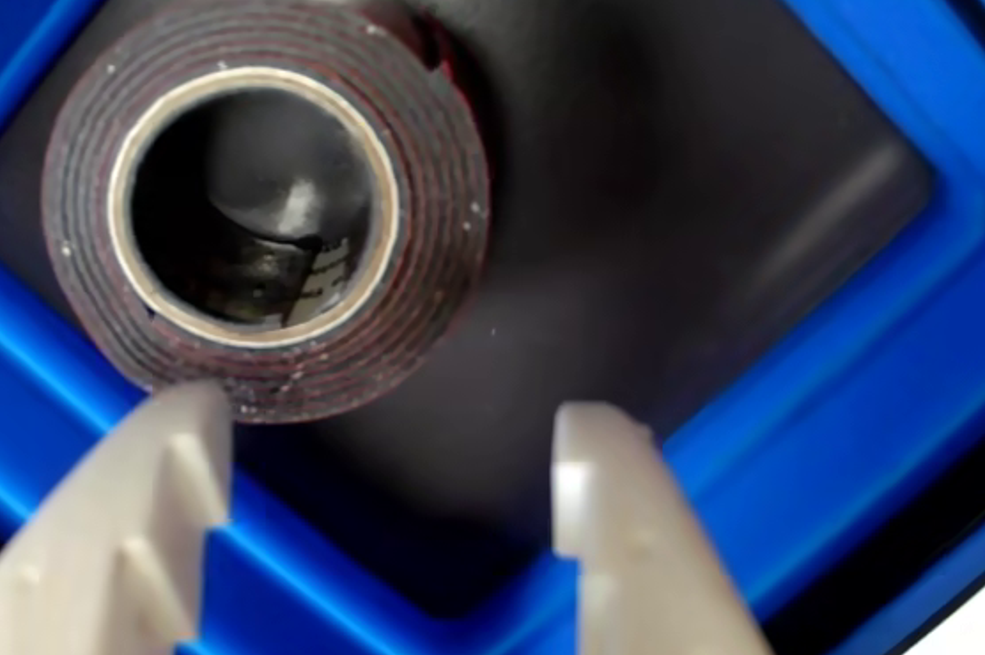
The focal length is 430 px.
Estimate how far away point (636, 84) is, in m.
0.14
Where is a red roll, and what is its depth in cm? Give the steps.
Pixel: (433, 197)
Endpoints: (55, 124), (476, 278)
Size in the image = sqrt((476 - 55)^2 + (278 - 124)^2) = 448 px
Physical size ≈ 11.5 cm
Distance from the camera = focal length * physical size / size in the image = 430 * 11.5 / 448 = 11.0 cm
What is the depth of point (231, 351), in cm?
12.0
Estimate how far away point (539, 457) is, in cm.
15.9
